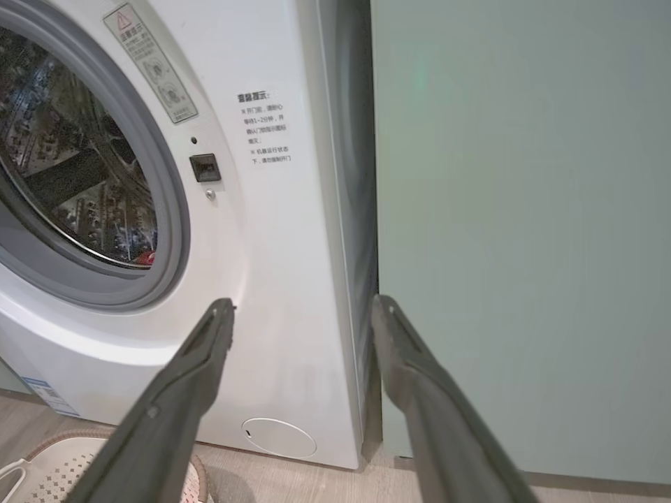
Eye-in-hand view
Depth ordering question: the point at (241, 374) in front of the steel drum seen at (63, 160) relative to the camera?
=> yes
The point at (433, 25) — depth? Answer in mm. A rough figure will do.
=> ~188 mm
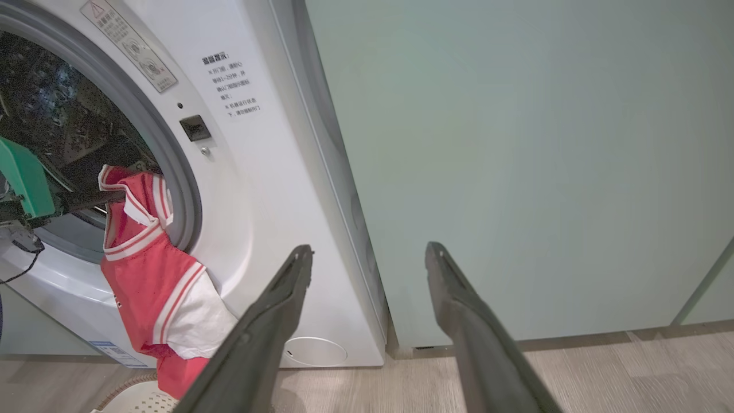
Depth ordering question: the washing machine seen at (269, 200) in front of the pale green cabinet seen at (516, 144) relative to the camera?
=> no
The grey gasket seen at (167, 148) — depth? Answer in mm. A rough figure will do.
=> ~280 mm
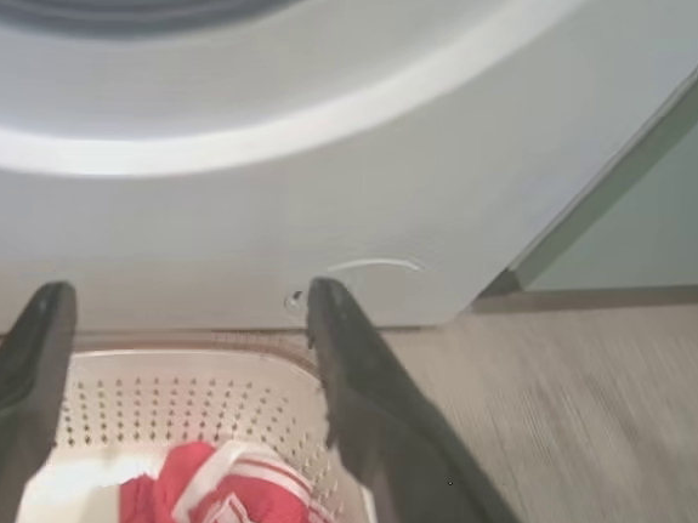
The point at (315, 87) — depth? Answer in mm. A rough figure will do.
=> ~319 mm
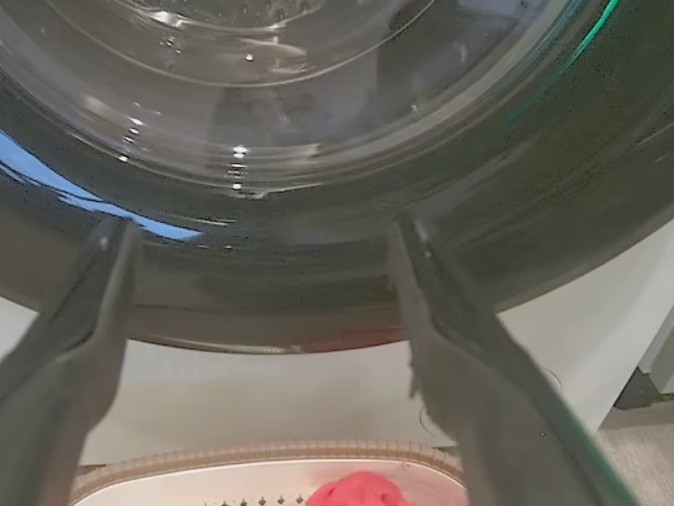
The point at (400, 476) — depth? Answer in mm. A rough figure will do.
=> ~440 mm
